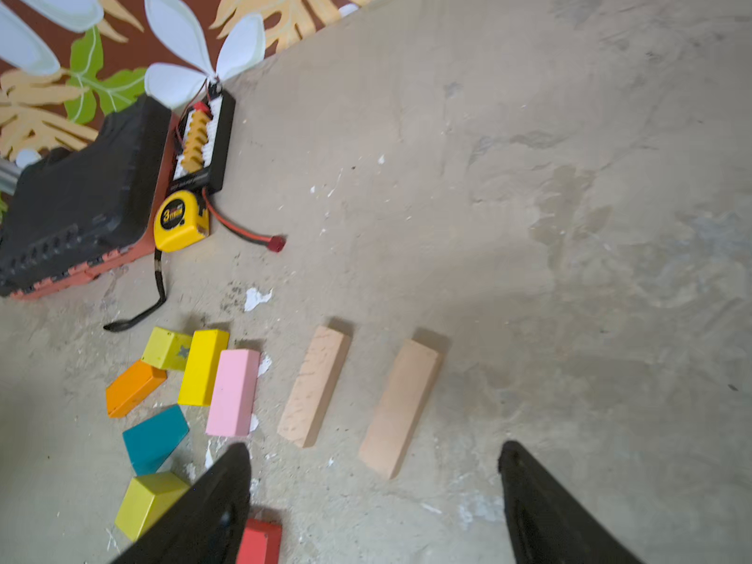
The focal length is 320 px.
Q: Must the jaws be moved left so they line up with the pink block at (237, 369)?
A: yes
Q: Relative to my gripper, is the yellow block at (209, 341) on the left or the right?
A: left
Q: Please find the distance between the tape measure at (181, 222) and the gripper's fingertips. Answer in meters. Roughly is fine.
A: approx. 0.32 meters
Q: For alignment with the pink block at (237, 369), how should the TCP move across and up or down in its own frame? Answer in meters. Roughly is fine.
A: left: 0.10 meters / down: 0.09 meters
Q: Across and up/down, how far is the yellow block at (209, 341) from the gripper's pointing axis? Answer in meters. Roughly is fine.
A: left: 0.14 meters / down: 0.08 meters
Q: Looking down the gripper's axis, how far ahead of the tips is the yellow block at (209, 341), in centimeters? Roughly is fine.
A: approx. 16 centimeters
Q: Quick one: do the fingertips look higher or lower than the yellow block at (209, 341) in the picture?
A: lower
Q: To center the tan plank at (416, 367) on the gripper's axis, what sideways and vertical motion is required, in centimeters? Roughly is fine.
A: right: 3 centimeters / down: 5 centimeters
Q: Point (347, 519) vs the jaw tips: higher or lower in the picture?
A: lower
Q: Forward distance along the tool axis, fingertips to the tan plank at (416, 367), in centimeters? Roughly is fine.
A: approx. 9 centimeters
